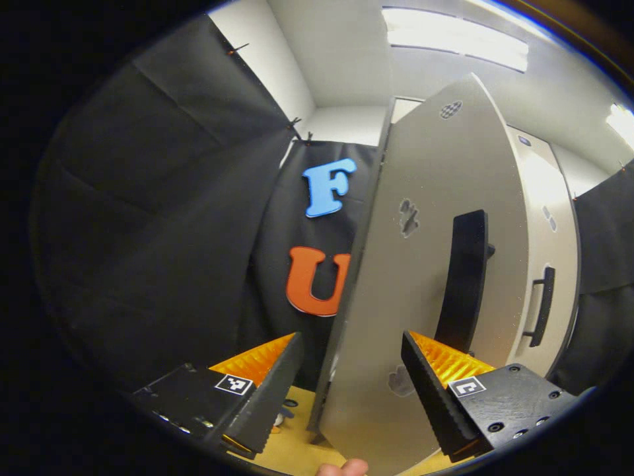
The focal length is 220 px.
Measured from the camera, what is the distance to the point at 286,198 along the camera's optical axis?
990mm

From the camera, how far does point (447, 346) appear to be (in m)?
0.098

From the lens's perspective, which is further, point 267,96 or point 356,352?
point 267,96

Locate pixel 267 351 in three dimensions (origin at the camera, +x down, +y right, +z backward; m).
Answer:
(0.078, -0.034, -0.111)

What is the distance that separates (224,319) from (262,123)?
94.6 centimetres

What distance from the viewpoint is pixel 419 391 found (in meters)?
0.076

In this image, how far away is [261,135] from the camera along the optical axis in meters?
0.840

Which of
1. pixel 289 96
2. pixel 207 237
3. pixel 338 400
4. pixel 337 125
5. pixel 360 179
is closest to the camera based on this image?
pixel 338 400

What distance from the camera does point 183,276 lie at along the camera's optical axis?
0.577 meters

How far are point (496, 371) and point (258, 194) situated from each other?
96.2 cm

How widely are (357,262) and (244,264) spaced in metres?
0.649

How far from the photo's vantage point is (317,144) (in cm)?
112.3

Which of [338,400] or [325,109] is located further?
[325,109]

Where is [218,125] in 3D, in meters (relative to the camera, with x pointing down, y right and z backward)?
(-0.454, -0.385, -0.611)

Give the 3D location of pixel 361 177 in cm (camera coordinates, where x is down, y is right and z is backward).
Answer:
(-34.5, 21.4, -99.9)

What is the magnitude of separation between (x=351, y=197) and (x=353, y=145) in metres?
0.378

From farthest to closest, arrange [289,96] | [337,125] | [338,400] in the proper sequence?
1. [337,125]
2. [289,96]
3. [338,400]

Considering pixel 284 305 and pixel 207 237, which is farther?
pixel 284 305

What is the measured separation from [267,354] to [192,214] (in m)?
0.648

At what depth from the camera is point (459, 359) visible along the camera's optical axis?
78 mm

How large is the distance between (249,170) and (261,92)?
426mm

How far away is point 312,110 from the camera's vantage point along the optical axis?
72.70 inches

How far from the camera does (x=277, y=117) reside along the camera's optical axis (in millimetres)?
896
